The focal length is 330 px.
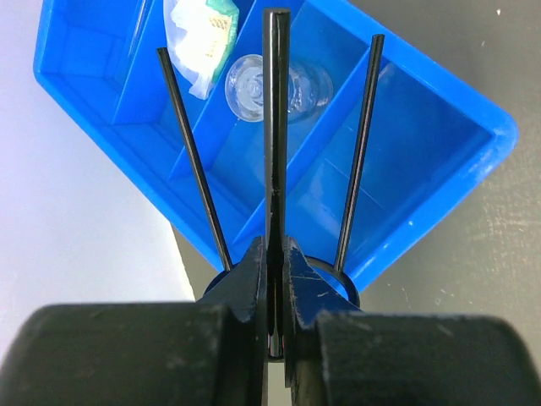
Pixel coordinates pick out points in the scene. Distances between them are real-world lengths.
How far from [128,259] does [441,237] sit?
1.126 ft

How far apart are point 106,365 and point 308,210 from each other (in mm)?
272

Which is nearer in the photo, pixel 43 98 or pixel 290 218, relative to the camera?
pixel 290 218

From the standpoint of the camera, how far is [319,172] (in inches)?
11.17

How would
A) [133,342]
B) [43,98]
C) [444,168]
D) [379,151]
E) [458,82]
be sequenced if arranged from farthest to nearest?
1. [43,98]
2. [379,151]
3. [444,168]
4. [458,82]
5. [133,342]

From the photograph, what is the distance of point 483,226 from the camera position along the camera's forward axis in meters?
0.239

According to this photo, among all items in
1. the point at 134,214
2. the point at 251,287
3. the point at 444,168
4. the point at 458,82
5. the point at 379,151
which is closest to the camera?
the point at 251,287

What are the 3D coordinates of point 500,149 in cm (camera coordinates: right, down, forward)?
(10.5, -2.5, 15.3)

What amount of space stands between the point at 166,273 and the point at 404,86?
0.357 metres

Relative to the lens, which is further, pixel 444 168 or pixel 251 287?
pixel 444 168

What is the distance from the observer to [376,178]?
0.263m

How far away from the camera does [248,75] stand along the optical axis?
19.5 cm

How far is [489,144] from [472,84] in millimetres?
92

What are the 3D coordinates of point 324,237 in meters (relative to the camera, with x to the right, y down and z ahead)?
(0.044, 0.030, 0.298)

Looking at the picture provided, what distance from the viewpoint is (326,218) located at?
0.292 m

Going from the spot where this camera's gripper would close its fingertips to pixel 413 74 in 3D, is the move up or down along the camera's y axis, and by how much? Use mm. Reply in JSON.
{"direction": "up", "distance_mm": 83}

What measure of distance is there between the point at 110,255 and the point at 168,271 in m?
0.078

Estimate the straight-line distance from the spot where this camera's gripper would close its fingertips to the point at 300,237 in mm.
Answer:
162

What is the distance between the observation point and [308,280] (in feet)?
0.310

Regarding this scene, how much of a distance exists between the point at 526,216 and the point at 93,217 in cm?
40.5

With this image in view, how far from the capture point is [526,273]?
0.234 m

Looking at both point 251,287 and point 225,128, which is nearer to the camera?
point 251,287

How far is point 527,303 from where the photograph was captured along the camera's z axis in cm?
23.8

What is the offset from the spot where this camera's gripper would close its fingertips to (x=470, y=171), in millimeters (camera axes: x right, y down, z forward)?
(95, -35, 12)

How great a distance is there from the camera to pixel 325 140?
26.2 cm

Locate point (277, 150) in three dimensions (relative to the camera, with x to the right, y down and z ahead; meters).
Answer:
(0.001, -0.015, 0.096)

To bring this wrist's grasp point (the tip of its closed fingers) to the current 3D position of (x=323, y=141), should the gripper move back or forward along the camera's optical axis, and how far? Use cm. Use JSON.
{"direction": "forward", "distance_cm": 10.8}
